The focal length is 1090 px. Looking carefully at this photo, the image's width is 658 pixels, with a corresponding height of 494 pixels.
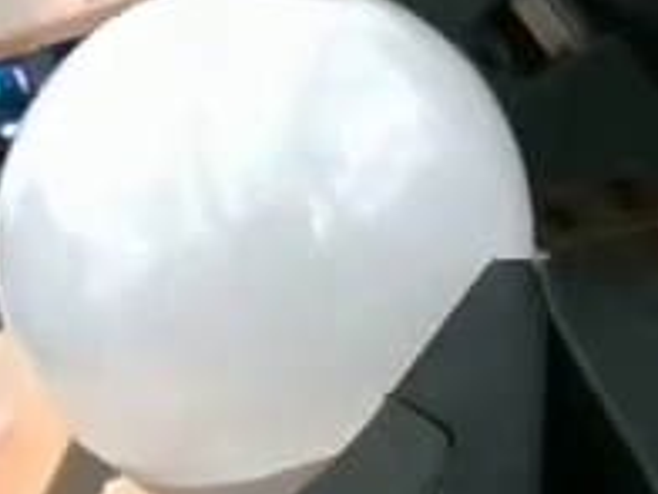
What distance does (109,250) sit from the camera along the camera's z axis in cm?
11.7

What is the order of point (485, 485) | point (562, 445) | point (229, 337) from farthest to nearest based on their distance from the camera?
1. point (229, 337)
2. point (562, 445)
3. point (485, 485)

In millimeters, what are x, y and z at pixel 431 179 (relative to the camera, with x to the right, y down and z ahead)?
(11, -7, 113)

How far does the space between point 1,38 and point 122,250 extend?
2.255 meters

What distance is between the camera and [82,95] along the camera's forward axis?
0.406ft

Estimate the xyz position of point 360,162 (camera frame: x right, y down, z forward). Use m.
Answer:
(0.004, -0.009, 0.112)

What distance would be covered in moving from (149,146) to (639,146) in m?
0.076

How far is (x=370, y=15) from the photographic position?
0.119 meters

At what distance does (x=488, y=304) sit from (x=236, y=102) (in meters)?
0.038

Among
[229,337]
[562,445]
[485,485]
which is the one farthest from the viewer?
[229,337]

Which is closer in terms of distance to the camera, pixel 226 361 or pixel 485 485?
pixel 485 485

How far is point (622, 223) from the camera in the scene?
16.9cm

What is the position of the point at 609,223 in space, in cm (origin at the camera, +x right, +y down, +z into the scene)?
(4.5, -0.4, 17.0)

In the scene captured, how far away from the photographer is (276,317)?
111 millimetres

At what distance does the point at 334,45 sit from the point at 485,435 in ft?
0.192

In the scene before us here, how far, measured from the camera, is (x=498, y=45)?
0.172 metres

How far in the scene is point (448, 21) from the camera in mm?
160

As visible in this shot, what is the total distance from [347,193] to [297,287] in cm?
1.1

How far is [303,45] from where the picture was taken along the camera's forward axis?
11.7 centimetres

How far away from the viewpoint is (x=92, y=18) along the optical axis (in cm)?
225.1

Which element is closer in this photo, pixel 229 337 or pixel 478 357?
pixel 478 357

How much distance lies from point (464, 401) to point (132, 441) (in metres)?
0.056
